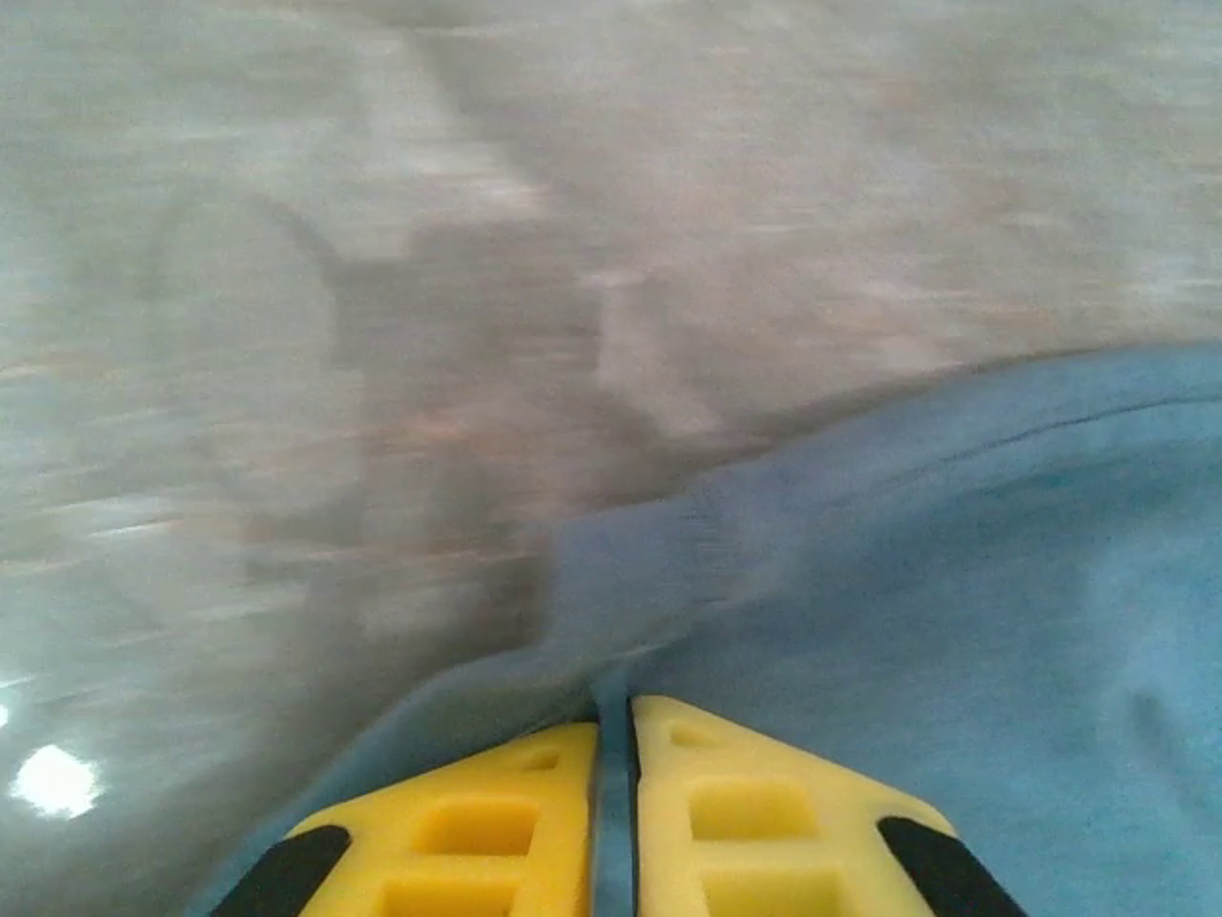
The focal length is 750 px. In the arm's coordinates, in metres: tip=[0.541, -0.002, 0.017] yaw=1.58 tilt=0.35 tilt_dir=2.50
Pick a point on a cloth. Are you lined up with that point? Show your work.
Cloth: pixel (951, 593)
Spot straight below the gripper: (611, 738)
Gap right in the image ≈ 0.047 m
Gap up in the image ≈ 0.015 m
Image right, in the arm's axes = (cos(yaw), sin(yaw)) = (cos(1.58), sin(1.58)) = (-0.009, 1.000)
Image up, in the arm's axes = (-sin(yaw), cos(yaw)) = (-1.000, -0.009)
Move = gap right × image right + gap up × image up = 0.047 × (-0.009, 1.000) + 0.015 × (-1.000, -0.009) = (-0.015, 0.047) m
Target = tip + move = (0.541, -0.002) + (-0.015, 0.047) = (0.526, 0.045) m
Distance to move = √((-0.015)² + 0.047²) = 0.049 m
Lined up (within 0.02 m)? 0.049 ≥ 0.02, so no
